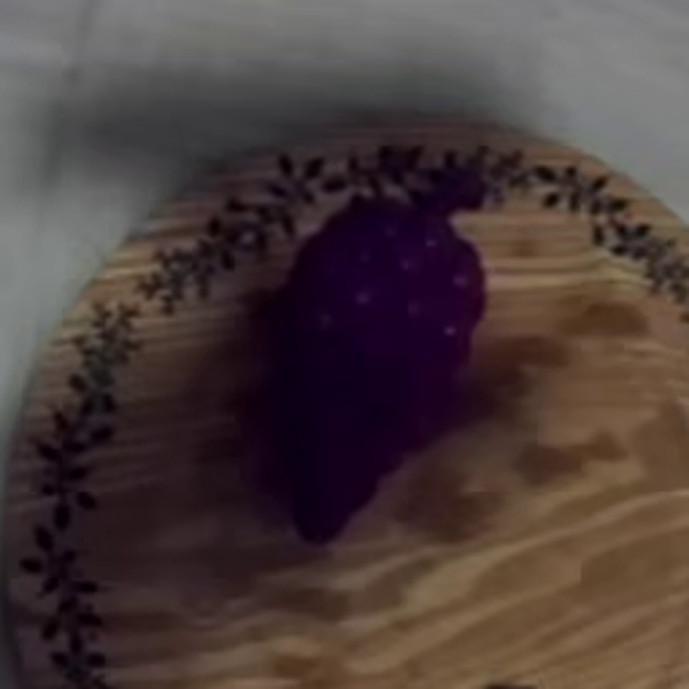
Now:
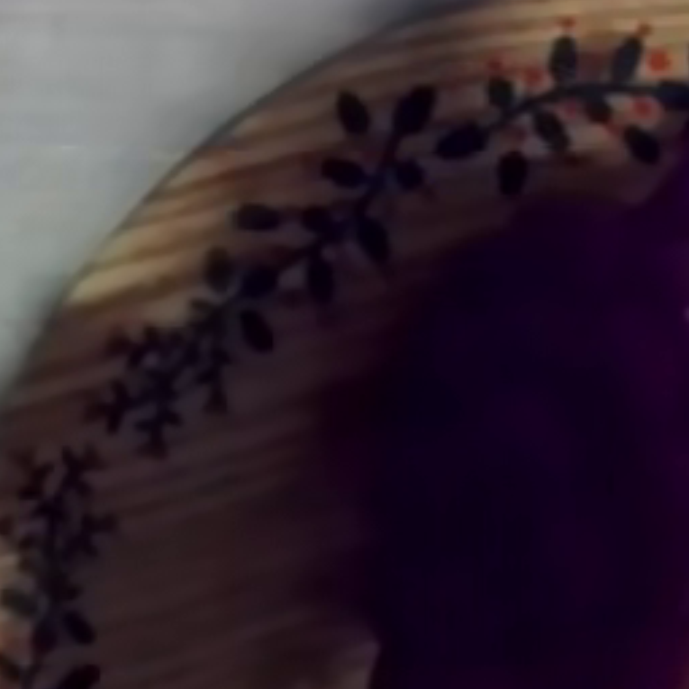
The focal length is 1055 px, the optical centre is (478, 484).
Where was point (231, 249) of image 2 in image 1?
[221, 218]
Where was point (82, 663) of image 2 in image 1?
[105, 424]
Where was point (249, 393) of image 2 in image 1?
[220, 289]
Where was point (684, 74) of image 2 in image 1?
[440, 166]
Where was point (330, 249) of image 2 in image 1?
[267, 227]
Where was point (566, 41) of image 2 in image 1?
[385, 147]
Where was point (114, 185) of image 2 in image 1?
[167, 184]
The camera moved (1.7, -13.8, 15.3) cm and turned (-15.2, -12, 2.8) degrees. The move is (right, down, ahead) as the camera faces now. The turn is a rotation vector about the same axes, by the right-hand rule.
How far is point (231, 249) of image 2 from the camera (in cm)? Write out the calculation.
In image 1: (221, 218)
Lens distortion: too large to triangulate
Depth ≈ 16.6 cm
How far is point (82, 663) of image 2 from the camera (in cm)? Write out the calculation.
In image 1: (105, 424)
Lens distortion: too large to triangulate
Depth ≈ 18.3 cm
